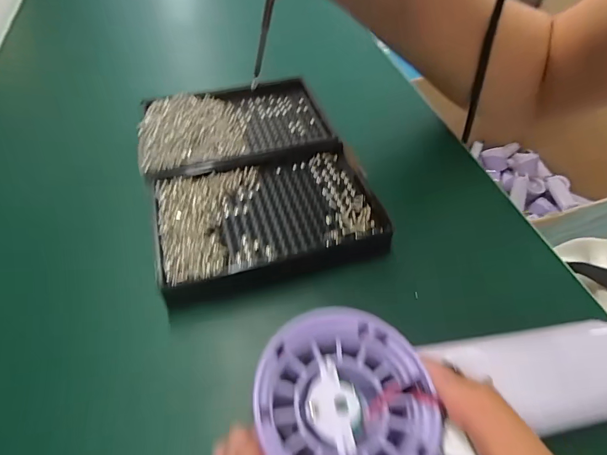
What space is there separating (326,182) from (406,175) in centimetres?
10.3

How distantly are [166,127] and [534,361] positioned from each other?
0.26 meters

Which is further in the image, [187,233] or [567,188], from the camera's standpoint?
[567,188]

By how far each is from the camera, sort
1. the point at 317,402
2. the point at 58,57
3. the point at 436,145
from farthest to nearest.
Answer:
the point at 58,57, the point at 436,145, the point at 317,402

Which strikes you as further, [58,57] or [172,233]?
[58,57]

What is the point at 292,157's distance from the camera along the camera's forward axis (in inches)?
10.63

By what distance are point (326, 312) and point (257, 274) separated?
0.07 meters

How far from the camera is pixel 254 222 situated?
0.24m

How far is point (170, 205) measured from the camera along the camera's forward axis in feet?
0.78

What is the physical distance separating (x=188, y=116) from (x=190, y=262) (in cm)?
12.9

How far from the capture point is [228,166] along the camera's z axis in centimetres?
26.1

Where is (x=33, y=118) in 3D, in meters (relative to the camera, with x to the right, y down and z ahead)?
(-0.453, -0.182, 0.637)

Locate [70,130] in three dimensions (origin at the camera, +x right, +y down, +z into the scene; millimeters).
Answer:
(-414, -172, 676)

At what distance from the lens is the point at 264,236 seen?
0.754 ft

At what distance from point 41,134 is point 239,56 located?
45.6 centimetres

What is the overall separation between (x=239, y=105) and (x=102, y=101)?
52.4cm

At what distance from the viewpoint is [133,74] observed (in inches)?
29.70

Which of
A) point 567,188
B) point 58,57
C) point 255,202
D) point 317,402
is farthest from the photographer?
point 567,188

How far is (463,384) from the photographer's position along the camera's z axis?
13.9 centimetres

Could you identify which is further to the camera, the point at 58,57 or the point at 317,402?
the point at 58,57

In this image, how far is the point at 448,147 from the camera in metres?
0.31

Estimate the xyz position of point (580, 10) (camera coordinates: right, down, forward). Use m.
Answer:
(0.191, -0.150, 0.262)

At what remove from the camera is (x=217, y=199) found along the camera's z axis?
248 millimetres
